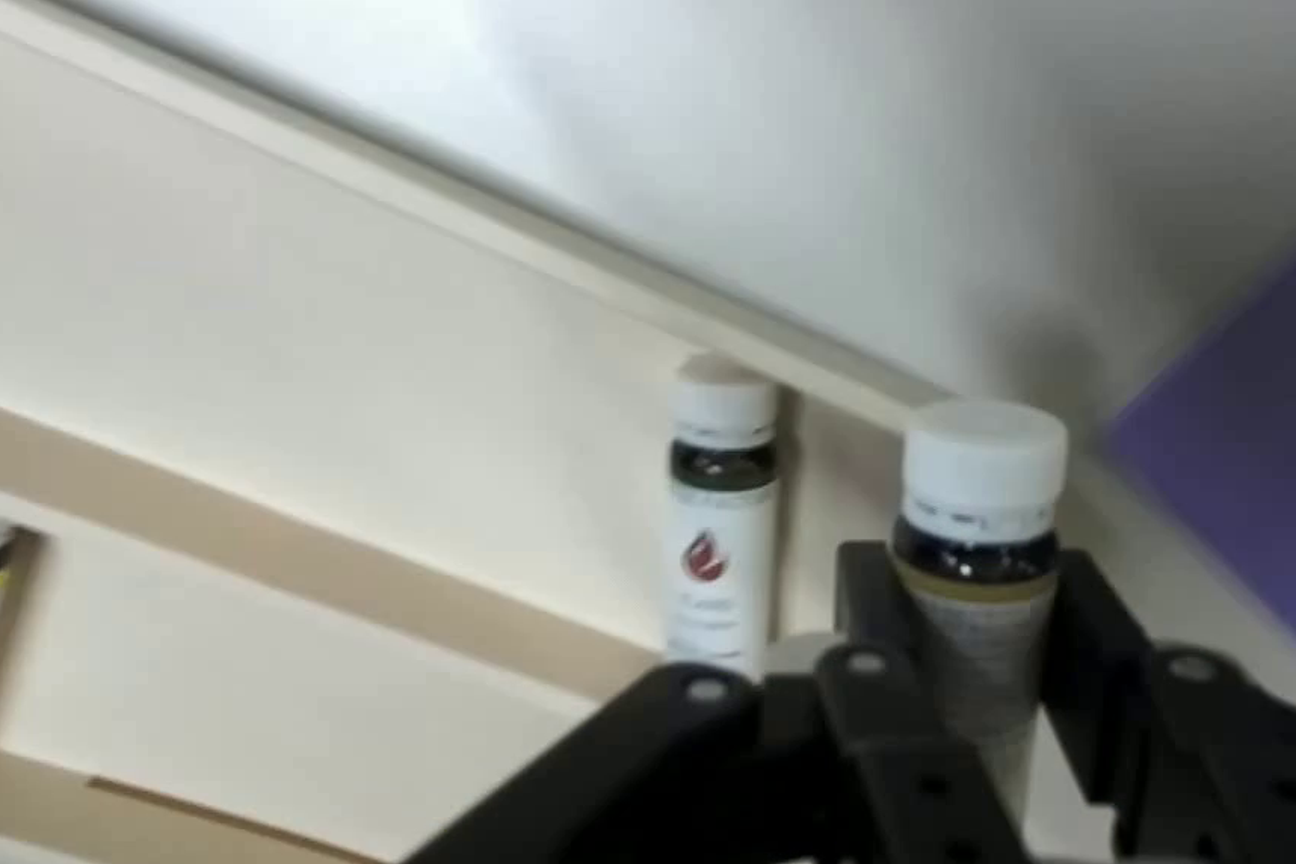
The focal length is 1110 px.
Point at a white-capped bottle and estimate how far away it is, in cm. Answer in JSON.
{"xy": [976, 546], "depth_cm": 14.8}
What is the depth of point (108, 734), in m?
0.264
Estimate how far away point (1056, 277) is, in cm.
23.6
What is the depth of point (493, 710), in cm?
26.7
